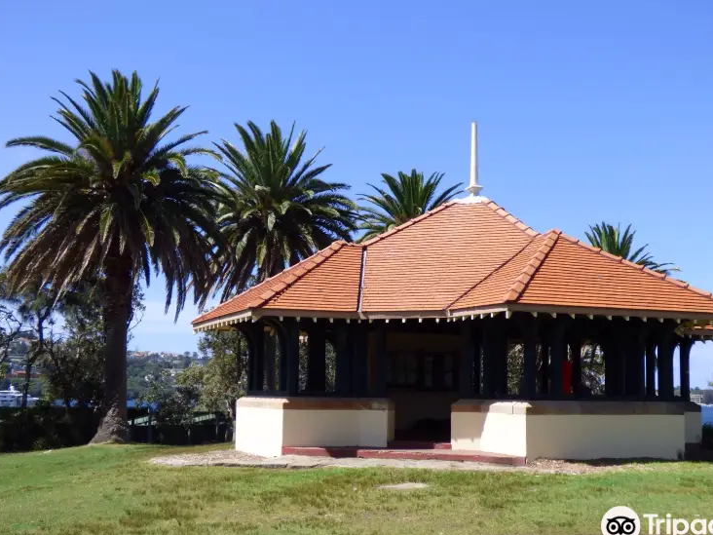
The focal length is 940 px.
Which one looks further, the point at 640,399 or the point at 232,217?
the point at 232,217

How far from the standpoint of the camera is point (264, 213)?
3694 centimetres

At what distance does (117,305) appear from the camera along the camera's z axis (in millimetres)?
32817

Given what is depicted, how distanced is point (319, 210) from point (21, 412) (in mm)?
13734

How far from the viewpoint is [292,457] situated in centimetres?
2130

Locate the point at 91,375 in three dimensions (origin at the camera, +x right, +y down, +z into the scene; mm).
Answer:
(-12073, 4922, 43201)

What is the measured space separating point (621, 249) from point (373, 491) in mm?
31865

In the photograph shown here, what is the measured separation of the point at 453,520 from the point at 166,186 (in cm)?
2225

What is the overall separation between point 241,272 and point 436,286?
15618 millimetres

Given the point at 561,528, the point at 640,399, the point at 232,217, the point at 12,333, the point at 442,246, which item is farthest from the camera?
the point at 12,333

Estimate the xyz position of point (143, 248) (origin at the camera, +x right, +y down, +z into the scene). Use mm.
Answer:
(-7240, -629, 32308)

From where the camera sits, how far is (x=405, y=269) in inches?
971

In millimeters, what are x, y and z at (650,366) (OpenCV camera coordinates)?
(7007, 2370, 22297)

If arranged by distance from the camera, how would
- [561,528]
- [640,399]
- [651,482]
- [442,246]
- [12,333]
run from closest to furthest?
[561,528] → [651,482] → [640,399] → [442,246] → [12,333]

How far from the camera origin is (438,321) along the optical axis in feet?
73.6

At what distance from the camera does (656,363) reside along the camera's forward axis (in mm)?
22867

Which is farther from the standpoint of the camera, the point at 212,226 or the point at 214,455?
the point at 212,226

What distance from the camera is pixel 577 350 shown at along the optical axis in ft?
82.8

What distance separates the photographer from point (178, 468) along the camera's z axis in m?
20.1

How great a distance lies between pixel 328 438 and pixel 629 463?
22.7 ft

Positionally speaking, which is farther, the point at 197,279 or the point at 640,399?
the point at 197,279

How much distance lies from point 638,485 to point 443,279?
8971mm

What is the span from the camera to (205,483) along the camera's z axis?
1750 cm
